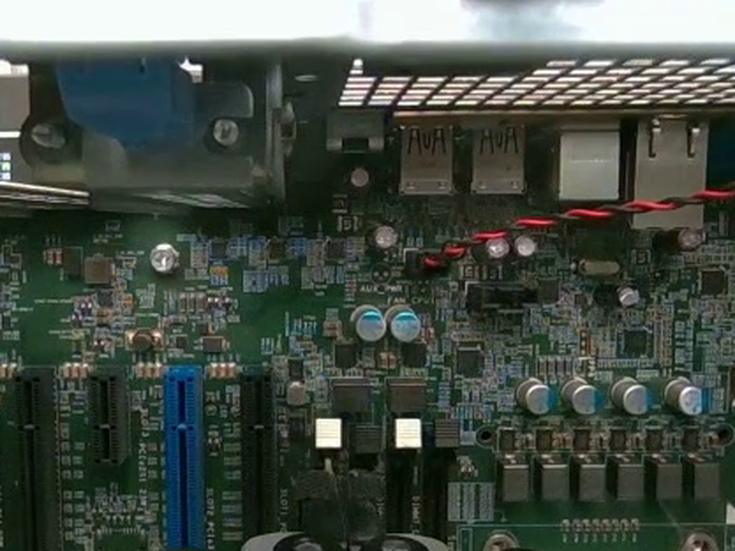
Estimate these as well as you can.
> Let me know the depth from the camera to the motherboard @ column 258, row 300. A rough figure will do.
19 centimetres
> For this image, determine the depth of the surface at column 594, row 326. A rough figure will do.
20 centimetres
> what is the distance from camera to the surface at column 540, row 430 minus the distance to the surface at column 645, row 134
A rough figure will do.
3 centimetres
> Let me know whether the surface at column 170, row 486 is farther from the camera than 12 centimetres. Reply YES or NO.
YES
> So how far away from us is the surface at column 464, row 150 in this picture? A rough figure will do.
18 centimetres
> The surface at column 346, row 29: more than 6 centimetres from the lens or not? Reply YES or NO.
NO
